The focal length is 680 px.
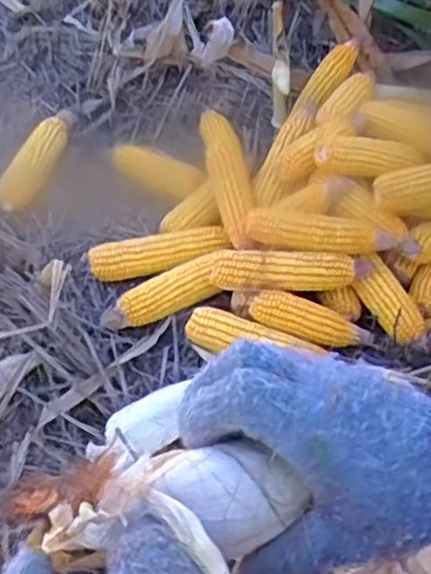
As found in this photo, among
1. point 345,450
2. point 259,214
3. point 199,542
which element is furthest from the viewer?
point 259,214

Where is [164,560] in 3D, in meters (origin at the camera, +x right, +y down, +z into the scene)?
(-0.018, 0.099, 0.251)

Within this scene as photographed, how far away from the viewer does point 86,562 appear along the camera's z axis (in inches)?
10.92

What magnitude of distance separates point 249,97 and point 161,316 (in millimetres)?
547

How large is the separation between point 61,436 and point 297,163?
1.680ft

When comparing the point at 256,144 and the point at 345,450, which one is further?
the point at 256,144

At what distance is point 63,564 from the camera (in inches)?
10.78

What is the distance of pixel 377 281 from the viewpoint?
0.928 m

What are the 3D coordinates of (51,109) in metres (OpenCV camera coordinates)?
(-0.311, -0.341, 1.333)

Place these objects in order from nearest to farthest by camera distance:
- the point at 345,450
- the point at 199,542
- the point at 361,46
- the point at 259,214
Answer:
the point at 199,542, the point at 345,450, the point at 259,214, the point at 361,46

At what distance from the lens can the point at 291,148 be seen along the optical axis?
1025 mm

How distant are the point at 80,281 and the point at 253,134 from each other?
417 millimetres

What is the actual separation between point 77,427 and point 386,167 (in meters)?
0.564

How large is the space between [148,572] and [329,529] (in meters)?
0.103

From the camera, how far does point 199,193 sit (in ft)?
3.581

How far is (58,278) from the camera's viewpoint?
0.853 m

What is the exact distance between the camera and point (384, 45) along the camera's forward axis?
143.8cm

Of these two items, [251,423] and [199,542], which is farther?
[251,423]

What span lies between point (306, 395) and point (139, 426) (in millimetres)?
503

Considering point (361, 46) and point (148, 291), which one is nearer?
point (148, 291)

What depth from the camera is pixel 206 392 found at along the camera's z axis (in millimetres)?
325

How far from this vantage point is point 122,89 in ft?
4.269

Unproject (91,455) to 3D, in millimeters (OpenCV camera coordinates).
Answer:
(-146, 202, 839)
